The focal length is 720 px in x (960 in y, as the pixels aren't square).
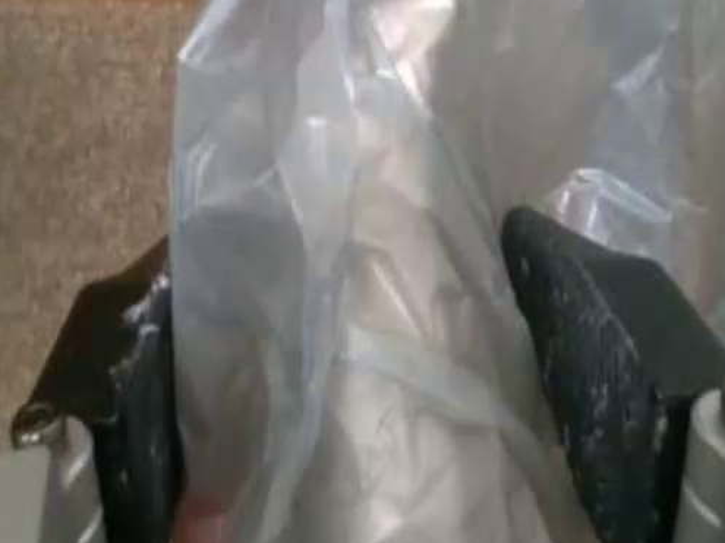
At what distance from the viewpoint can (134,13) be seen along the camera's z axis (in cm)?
40.1

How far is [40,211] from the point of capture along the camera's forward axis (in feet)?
1.19

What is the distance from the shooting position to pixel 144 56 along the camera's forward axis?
1.297ft

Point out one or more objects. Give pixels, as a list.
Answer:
- garbage bag (362, 258)

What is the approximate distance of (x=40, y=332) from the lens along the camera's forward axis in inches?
13.58

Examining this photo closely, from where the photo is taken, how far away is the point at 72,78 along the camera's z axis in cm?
38.5

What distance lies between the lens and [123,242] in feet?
1.20

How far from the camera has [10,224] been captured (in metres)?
0.36
